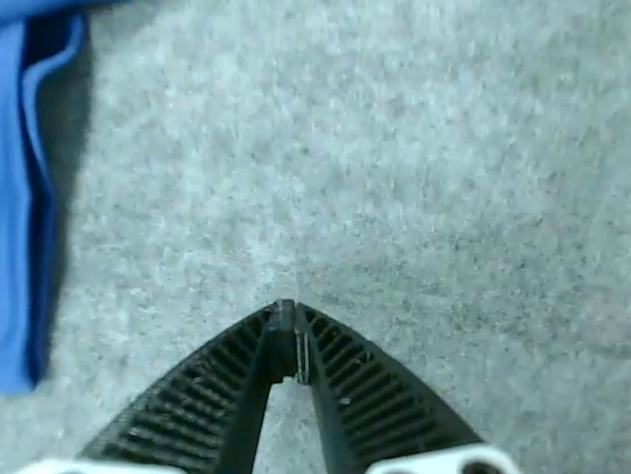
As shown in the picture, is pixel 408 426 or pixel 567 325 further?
pixel 567 325

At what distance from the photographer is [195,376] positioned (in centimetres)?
10.0

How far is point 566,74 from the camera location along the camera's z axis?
142 millimetres

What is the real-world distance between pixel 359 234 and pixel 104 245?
68mm

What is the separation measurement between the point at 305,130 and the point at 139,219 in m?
0.051

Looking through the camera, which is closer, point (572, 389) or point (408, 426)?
point (408, 426)

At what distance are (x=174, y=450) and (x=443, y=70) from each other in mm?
114

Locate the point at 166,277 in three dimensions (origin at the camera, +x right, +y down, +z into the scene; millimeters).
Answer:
(-40, 11, 139)

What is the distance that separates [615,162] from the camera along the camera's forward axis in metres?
0.141

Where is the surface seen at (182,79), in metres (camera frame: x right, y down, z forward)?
(-0.036, -0.043, 0.141)

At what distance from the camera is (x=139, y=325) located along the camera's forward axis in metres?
0.138

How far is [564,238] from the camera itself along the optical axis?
0.140 meters

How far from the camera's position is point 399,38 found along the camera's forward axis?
0.142m

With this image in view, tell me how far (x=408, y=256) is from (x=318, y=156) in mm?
36

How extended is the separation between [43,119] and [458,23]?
11.6 cm

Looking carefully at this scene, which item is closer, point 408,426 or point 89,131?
point 408,426

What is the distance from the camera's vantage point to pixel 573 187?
14.0cm

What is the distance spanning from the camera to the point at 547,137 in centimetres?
14.1

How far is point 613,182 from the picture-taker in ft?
0.461

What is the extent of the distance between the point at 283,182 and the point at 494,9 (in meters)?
0.075

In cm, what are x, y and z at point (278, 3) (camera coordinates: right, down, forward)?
(-1.0, -6.4, 14.2)
